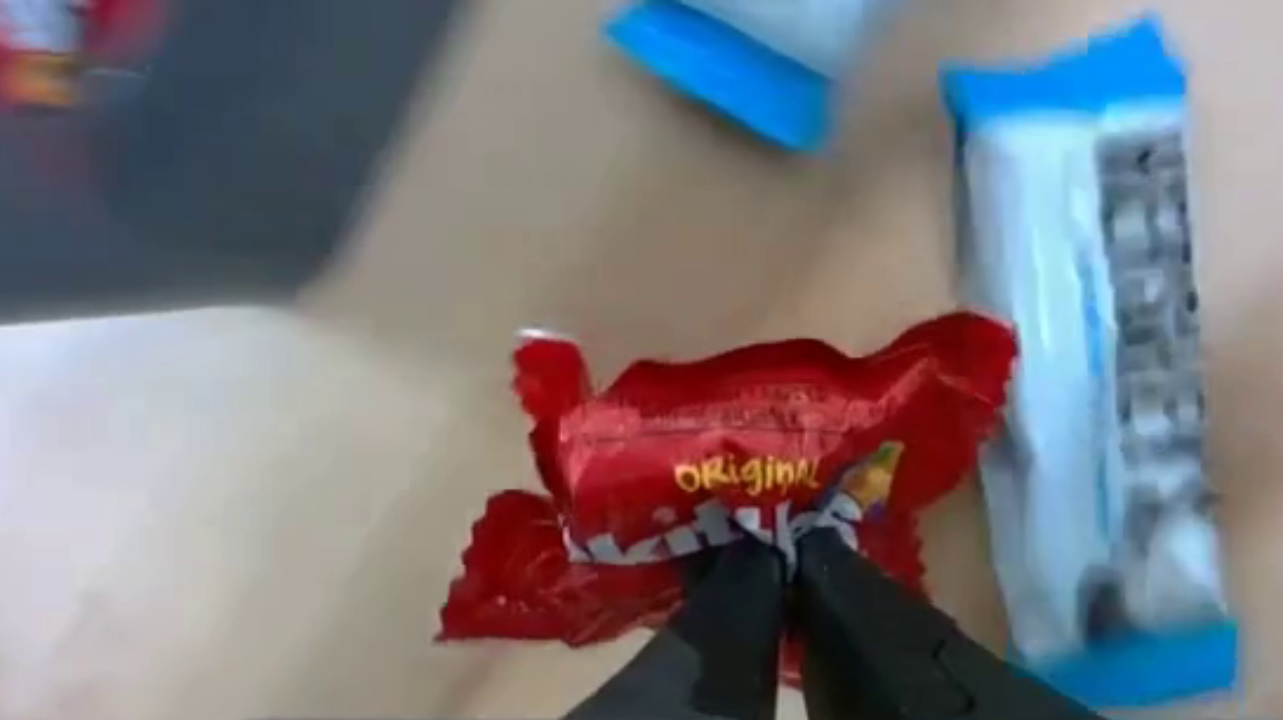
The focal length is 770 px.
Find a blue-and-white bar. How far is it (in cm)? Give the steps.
Pixel: (1098, 375)
Edge pixels: (1059, 55), (1122, 706)
Apparent span = √((1122 - 1059)² + (706 - 55)²) = 654 px
True span ≈ 8.4 cm
Depth = focal length × true span / apparent span = 770 × 8.4 / 654 = 9.9 cm
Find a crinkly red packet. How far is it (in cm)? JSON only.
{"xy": [735, 460], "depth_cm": 9.6}
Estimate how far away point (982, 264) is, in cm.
9.8
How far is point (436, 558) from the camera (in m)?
0.137
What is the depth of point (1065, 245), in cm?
9.3
